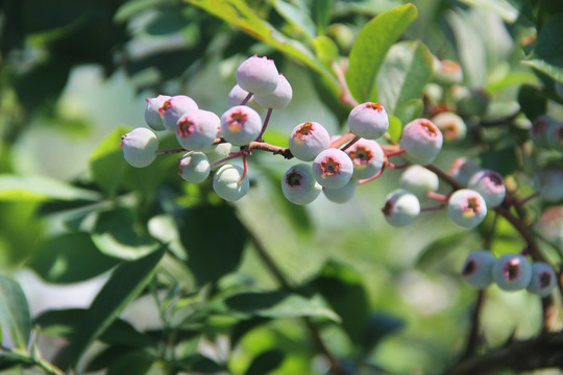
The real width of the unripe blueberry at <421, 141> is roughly 1.2 centimetres.
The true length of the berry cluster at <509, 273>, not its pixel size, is 2.7 centimetres.
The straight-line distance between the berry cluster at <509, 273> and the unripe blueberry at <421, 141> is 4.9 centimetres.
